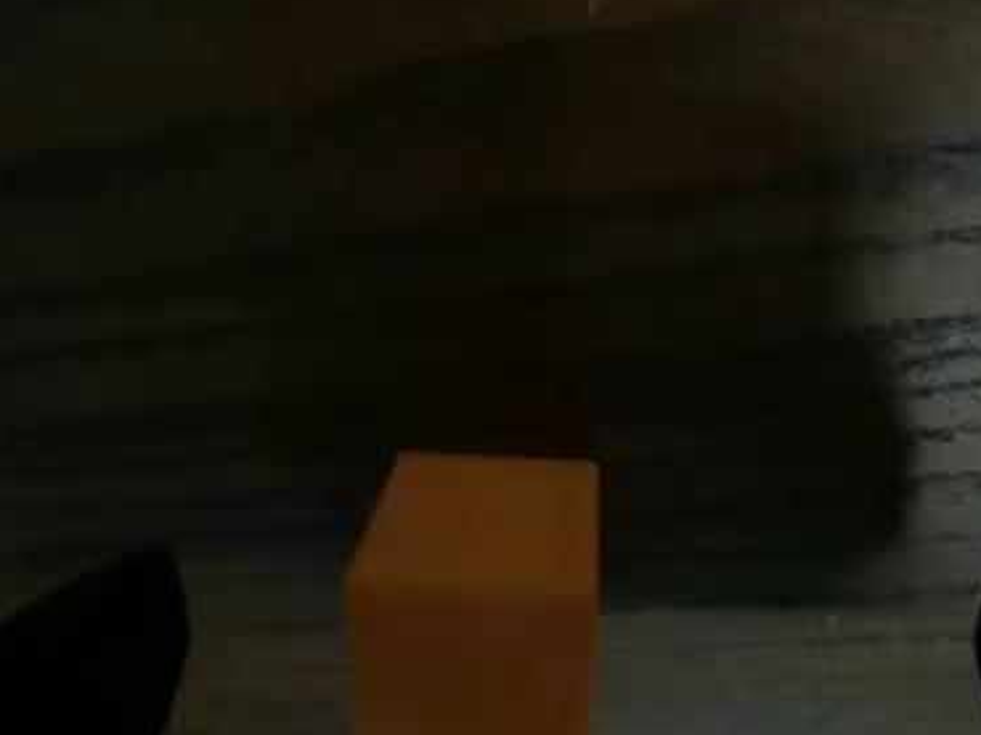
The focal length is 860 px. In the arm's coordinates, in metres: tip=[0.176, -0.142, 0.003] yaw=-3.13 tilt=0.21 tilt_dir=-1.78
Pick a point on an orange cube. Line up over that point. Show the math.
Orange cube: at (473, 579)
Going straight down, the gripper lands at: (571, 607)
Gap right in the image ≈ -0.010 m
Gap up in the image ≈ 0.009 m
Image right, in the arm's axes = (cos(yaw), sin(yaw)) = (cos(-3.13), sin(-3.13)) = (-1.000, -0.012)
Image up, in the arm's axes = (-sin(yaw), cos(yaw)) = (0.012, -1.000)
Move = gap right * image right + gap up * image up = -0.010 * (-1.000, -0.012) + 0.009 * (0.012, -1.000) = (0.010, -0.009) m
New position = tip + move = (0.176, -0.142) + (0.010, -0.009) = (0.186, -0.151) m
Length of the move = sqrt(0.010^2 + (-0.009)^2) = 0.013 m
Lined up before moving (within 0.02 m)? 0.013 < 0.02, so yes
